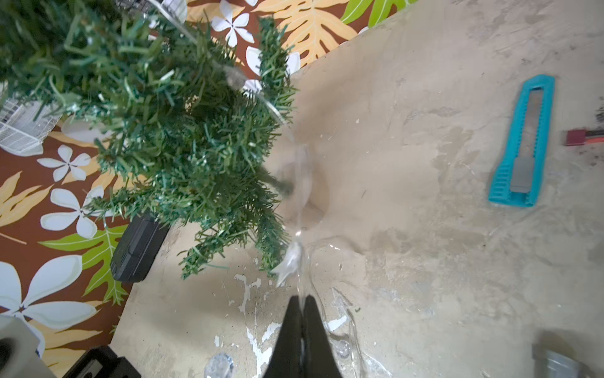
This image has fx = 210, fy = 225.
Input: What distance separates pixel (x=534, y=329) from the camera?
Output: 0.172 metres from the camera.
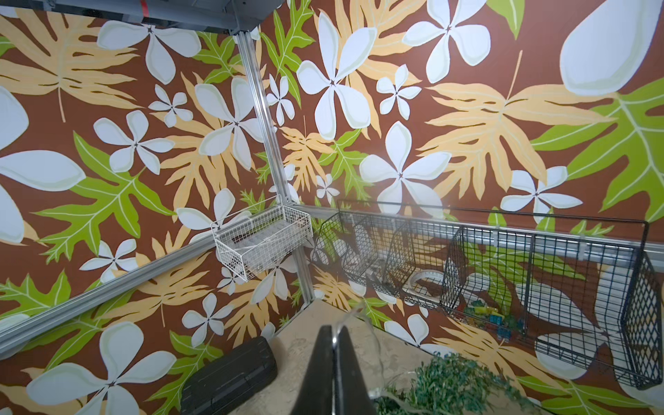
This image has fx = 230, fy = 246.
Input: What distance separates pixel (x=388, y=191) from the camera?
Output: 0.591 metres from the camera.
